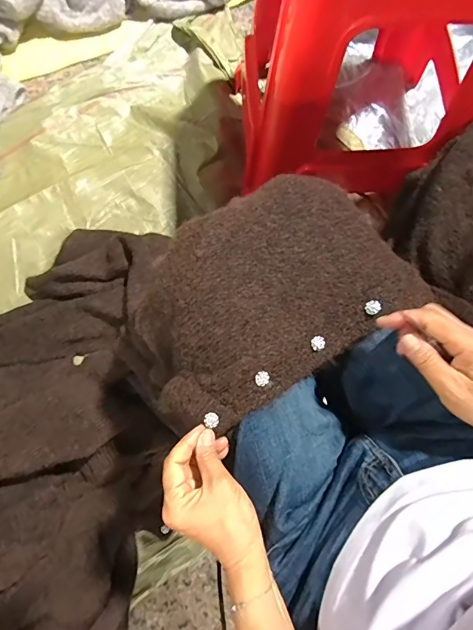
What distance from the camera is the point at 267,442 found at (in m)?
0.406

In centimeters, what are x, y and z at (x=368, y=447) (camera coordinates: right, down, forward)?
(13.3, 13.4, 41.8)

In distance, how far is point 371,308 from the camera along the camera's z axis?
0.418 meters

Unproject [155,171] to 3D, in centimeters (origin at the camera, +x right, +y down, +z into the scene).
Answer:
(-18.0, -32.0, 92.4)

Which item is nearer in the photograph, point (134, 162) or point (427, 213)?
point (427, 213)

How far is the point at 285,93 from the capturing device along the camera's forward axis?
638mm

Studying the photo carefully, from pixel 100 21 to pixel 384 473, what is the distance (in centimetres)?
119.4

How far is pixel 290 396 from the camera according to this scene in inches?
16.25

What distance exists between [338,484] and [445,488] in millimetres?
95

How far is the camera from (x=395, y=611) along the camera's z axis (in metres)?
0.294

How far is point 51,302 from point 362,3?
71.1cm

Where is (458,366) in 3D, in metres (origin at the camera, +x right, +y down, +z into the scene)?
(0.188, 0.044, 0.351)

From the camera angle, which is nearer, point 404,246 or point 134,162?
point 404,246

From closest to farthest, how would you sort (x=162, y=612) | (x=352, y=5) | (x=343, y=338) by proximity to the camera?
(x=343, y=338) → (x=352, y=5) → (x=162, y=612)

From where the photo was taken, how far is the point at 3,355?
0.810 meters

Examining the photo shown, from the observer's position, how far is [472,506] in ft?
1.076

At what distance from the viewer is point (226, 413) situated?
404 millimetres

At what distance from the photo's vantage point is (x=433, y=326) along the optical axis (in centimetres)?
35.5

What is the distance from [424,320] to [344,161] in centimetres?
47.3

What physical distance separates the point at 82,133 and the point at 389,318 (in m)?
0.880

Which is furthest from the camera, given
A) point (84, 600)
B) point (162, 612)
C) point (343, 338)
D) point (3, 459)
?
point (162, 612)

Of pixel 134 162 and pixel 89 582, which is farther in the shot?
pixel 134 162

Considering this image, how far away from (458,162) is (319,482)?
568mm
